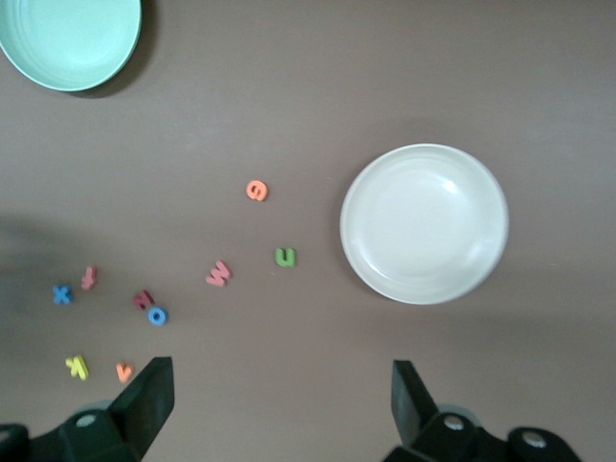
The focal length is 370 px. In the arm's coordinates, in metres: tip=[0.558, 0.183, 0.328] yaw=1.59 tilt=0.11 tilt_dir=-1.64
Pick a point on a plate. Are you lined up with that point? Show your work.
Plate: at (424, 218)
Going straight down, the gripper lands at: (327, 250)
Offset right in the image ~ 0.124 m
Offset up in the image ~ 0.042 m
Image right, in the arm's axes = (cos(yaw), sin(yaw)) = (cos(1.59), sin(1.59)) = (-0.019, 1.000)
Image up, in the arm's axes = (-sin(yaw), cos(yaw)) = (-1.000, -0.019)
Move = offset right * image right + offset up * image up = 0.124 * (-0.019, 1.000) + 0.042 * (-1.000, -0.019) = (-0.044, 0.123) m
Goal = tip + move = (0.558, 0.183) + (-0.044, 0.123) = (0.514, 0.306) m
Distance to move = sqrt((-0.044)**2 + 0.123**2) = 0.131 m
Lined up (within 0.02 m)? 0.131 >= 0.02, so no
